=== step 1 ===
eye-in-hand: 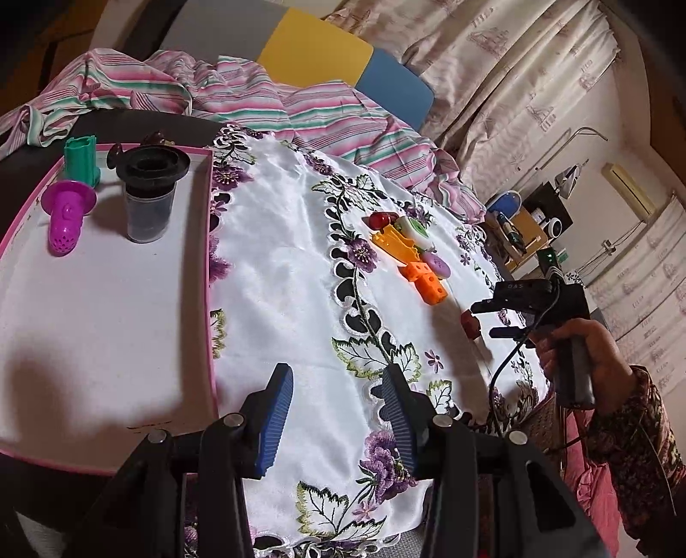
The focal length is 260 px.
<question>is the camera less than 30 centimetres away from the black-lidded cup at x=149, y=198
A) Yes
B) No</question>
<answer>A</answer>
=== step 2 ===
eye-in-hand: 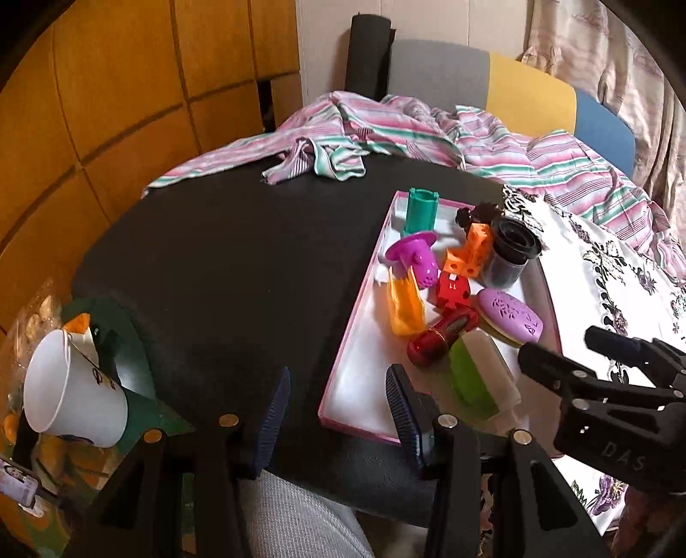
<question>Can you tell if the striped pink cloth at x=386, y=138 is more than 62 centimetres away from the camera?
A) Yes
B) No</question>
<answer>B</answer>
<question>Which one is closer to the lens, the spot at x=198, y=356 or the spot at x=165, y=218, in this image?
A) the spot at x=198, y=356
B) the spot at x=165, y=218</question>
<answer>A</answer>
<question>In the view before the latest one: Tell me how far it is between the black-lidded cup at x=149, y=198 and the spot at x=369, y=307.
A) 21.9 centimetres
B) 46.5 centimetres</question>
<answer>A</answer>
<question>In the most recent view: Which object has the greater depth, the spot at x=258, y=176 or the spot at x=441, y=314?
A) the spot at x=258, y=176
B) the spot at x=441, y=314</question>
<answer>A</answer>
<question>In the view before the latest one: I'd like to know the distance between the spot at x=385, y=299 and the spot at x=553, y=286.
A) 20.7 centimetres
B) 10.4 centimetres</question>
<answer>A</answer>
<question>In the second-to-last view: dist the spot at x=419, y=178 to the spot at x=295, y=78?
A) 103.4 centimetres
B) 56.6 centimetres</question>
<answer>B</answer>
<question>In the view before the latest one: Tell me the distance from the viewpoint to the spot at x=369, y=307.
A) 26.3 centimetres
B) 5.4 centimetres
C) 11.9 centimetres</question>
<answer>A</answer>
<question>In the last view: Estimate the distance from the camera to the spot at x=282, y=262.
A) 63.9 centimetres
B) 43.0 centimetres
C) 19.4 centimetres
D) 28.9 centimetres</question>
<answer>D</answer>
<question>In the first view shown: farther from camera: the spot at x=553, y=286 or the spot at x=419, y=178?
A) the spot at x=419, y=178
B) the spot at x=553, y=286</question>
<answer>A</answer>
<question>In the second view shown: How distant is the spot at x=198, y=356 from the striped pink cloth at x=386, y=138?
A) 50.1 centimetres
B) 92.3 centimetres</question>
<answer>A</answer>
